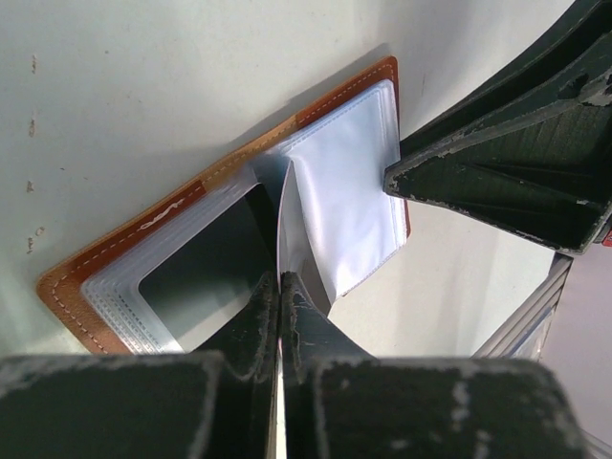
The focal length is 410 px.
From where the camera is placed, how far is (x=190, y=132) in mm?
128

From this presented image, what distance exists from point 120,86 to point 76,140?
1.9cm

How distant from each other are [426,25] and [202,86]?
0.384ft

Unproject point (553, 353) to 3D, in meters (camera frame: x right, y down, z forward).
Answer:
(0.376, 0.189, 0.641)

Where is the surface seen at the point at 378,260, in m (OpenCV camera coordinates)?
(0.036, 0.016, 0.209)

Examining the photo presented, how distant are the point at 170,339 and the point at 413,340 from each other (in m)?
0.217

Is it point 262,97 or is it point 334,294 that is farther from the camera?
point 334,294

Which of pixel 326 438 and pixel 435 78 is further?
pixel 435 78

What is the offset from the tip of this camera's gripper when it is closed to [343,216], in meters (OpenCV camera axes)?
(0.026, -0.024, 0.032)

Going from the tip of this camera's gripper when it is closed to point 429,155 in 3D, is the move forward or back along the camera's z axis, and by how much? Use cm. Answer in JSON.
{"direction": "forward", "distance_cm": 1.9}

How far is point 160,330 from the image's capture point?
12.8cm

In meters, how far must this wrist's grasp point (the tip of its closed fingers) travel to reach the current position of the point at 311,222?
0.031

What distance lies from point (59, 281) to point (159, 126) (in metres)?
0.053

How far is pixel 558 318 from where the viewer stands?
0.610 metres

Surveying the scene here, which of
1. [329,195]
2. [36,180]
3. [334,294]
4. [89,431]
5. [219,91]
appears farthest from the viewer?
[334,294]

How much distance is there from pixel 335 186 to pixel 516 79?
0.261 ft

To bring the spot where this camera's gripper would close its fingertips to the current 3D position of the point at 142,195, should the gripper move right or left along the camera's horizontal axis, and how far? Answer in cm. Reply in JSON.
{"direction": "left", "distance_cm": 4.1}

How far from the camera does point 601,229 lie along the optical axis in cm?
15.3

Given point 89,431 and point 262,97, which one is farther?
point 262,97

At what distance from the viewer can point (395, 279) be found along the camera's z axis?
9.99 inches

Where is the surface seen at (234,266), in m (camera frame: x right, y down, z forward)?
(-0.025, 0.013, 0.144)

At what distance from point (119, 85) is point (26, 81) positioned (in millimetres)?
22

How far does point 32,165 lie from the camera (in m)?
0.101

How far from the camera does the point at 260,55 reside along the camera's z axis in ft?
0.445

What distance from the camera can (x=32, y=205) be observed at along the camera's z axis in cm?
10.4

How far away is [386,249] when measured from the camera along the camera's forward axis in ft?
0.690

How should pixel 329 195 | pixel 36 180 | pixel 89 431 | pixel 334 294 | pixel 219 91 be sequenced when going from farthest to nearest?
pixel 334 294 → pixel 329 195 → pixel 219 91 → pixel 36 180 → pixel 89 431
